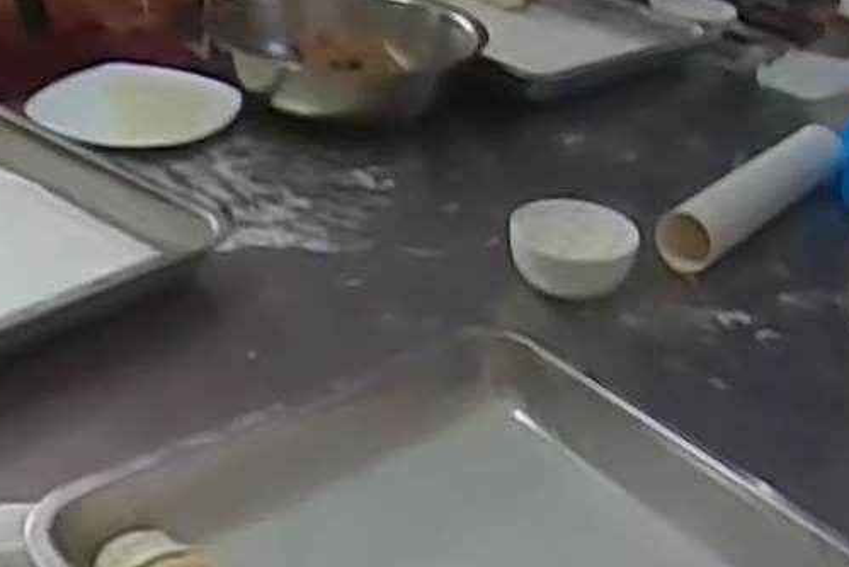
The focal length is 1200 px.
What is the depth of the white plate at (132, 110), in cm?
111.7
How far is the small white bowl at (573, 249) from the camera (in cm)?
91.6
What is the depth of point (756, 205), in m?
1.024
